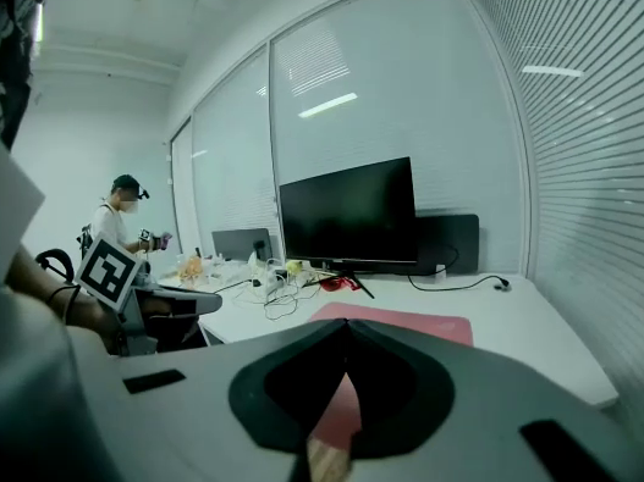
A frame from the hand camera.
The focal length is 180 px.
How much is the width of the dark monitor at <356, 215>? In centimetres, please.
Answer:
34.9cm
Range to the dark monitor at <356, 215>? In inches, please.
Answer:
26.7in
